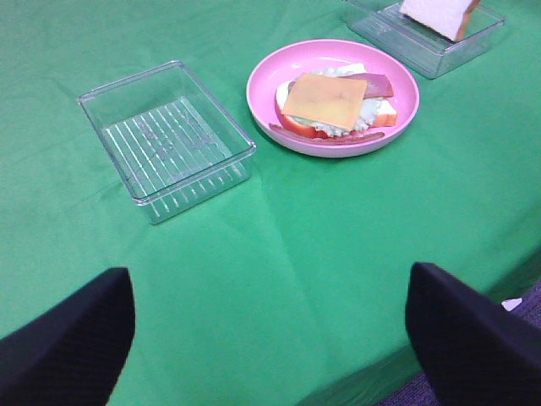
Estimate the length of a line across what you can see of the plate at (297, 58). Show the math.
Actual size: about 20.7 cm
Edge pixels: (247, 98), (418, 98)
Size in the image = 418 - 247 = 171 px
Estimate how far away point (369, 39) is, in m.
0.631
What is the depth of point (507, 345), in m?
0.076
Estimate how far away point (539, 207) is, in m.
0.434
